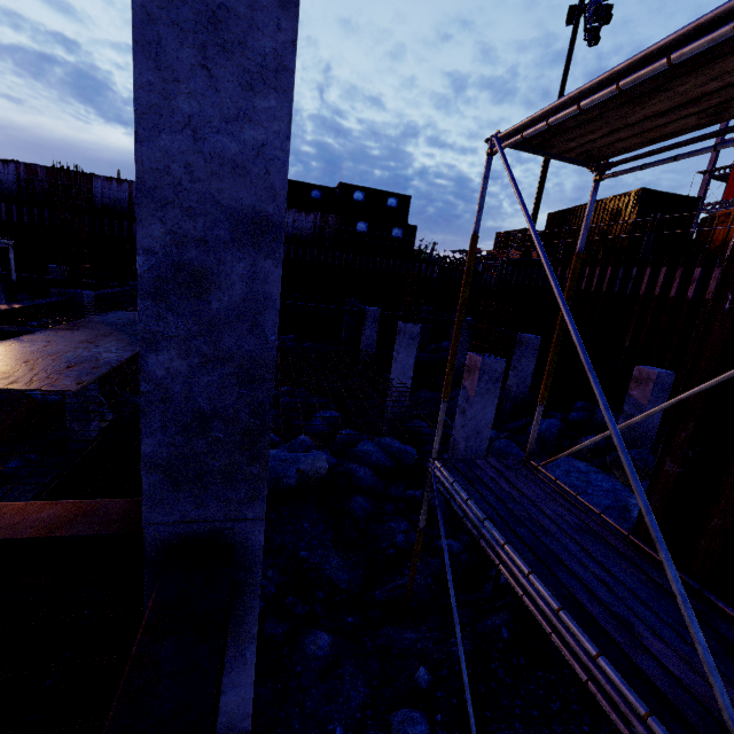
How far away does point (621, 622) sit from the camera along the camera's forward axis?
282cm

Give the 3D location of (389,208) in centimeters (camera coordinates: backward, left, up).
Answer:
(-3048, -186, 1319)

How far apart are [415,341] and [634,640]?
10572mm

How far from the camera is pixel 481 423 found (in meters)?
8.31

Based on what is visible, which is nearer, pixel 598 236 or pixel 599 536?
pixel 599 536

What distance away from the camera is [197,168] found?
154cm

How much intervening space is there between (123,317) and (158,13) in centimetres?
787

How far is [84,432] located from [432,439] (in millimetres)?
11284

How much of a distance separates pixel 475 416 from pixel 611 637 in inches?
223

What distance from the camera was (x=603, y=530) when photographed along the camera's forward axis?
395cm

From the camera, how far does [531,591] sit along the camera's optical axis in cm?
306

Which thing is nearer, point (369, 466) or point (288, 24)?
point (288, 24)

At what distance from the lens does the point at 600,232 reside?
15367 millimetres

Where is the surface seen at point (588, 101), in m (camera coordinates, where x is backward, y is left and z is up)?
(-2.79, -1.69, 2.02)

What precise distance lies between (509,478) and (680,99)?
411 cm

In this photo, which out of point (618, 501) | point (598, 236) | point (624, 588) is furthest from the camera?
point (598, 236)

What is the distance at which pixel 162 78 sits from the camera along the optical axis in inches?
56.6

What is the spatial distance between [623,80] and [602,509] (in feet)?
23.3

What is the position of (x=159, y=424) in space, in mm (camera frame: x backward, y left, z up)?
(-1775, 1001, -280)

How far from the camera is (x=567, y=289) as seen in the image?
4.80m

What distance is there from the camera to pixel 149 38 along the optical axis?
4.58 feet

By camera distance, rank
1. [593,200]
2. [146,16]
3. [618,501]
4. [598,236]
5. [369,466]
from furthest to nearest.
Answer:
[598,236] → [369,466] → [618,501] → [593,200] → [146,16]
